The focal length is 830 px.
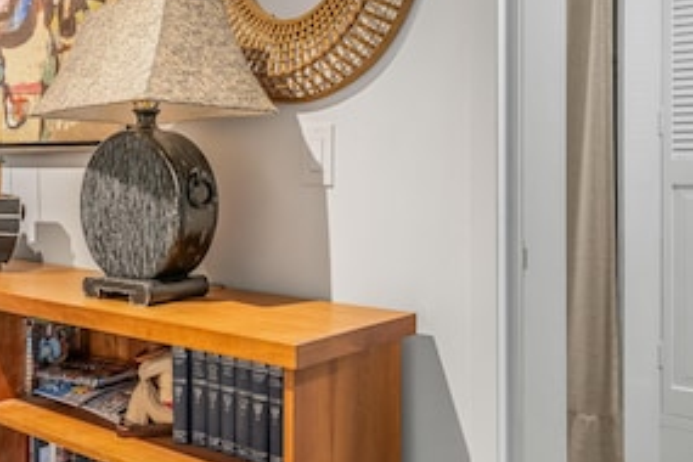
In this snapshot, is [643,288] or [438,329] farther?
[643,288]

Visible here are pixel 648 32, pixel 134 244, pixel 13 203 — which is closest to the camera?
pixel 134 244

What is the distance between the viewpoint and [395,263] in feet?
5.49

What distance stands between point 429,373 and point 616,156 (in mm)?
1307

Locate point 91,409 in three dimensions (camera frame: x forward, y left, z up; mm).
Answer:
(1880, 565, -396)

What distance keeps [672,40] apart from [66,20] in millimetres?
1954

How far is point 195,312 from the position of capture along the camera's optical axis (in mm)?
1600

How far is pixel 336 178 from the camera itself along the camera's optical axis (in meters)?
1.77

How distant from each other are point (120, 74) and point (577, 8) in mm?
1580

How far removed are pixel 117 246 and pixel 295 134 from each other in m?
0.45

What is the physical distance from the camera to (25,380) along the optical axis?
2.04m

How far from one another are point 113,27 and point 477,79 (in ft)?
2.44

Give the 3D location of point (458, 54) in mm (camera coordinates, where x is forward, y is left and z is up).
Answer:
(1566, -214, 335)

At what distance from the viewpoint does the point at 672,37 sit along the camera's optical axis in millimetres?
2809

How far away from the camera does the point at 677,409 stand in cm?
285

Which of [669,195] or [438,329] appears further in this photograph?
[669,195]

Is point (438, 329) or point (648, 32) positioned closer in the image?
point (438, 329)

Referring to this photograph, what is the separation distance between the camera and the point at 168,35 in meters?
1.59

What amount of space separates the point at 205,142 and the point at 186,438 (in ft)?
2.32

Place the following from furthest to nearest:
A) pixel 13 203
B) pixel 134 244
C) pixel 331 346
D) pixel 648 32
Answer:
pixel 648 32 → pixel 13 203 → pixel 134 244 → pixel 331 346

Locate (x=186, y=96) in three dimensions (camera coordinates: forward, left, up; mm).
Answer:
(1570, 300, 254)

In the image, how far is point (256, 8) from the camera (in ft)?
6.11

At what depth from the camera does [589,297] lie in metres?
2.62
